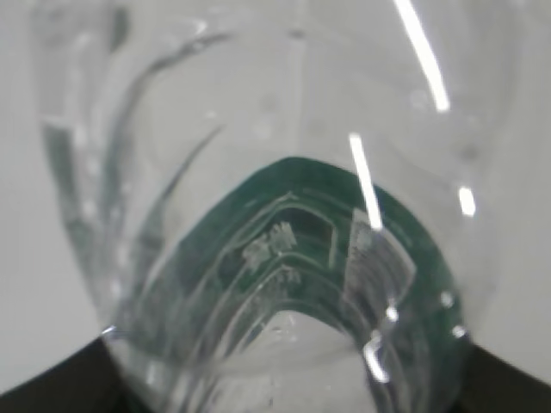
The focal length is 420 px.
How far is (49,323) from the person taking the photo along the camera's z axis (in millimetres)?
364

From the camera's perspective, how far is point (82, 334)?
36.1cm

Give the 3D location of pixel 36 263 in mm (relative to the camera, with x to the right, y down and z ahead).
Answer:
(-207, 63, 366)

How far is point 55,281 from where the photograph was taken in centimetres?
37.0

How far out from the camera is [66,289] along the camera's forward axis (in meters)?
0.371

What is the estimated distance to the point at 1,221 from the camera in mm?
350

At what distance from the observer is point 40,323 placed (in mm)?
364

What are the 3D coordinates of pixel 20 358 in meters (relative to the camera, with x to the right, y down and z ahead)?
(-0.219, 0.143, 0.362)

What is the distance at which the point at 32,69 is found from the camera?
0.352 meters

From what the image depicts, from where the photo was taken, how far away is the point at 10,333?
0.364 m

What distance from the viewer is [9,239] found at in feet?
1.167

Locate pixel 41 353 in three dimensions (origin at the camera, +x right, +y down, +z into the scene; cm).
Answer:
(-20.0, 13.8, 36.1)
